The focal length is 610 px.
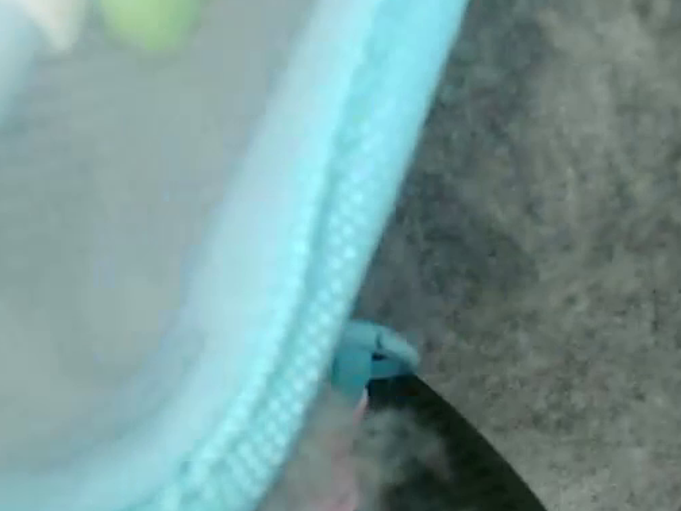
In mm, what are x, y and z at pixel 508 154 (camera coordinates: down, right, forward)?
(-20, 33, 118)

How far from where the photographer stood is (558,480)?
5.19 inches

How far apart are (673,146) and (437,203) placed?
0.048m

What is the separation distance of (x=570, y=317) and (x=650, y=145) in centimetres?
3.7

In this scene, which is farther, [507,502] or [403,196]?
[403,196]

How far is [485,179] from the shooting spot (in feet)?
0.391

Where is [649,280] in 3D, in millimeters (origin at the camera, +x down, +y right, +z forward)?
(5, 64, 123)

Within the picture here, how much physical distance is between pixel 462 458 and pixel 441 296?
0.106ft

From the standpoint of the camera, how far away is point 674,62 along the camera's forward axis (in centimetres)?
11.6

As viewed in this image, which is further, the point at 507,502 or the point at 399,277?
the point at 399,277

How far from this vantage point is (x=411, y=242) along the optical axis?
0.121 metres

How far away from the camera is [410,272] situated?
122mm

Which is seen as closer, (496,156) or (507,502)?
(507,502)

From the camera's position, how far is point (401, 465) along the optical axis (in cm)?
10.6

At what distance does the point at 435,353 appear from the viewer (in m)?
0.126

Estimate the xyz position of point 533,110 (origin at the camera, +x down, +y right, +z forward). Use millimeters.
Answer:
(-28, 37, 117)

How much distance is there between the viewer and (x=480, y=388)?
127 millimetres

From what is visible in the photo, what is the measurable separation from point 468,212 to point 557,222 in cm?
1.8

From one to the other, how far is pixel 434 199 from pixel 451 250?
0.036 feet

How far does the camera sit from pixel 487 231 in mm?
121
